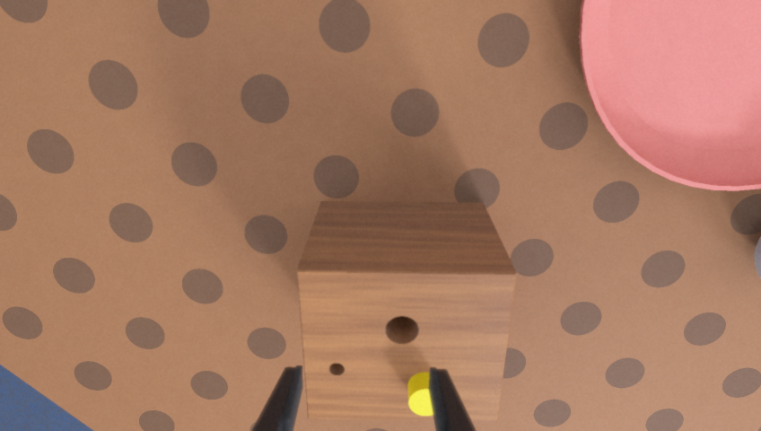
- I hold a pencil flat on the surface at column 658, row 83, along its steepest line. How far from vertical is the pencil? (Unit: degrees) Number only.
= 90
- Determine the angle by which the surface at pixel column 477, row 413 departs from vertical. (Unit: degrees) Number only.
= 90
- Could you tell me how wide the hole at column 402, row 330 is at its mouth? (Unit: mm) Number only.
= 11
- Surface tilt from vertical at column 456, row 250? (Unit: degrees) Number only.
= 0
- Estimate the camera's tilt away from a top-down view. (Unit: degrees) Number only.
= 23
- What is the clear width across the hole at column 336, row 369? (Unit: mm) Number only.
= 6
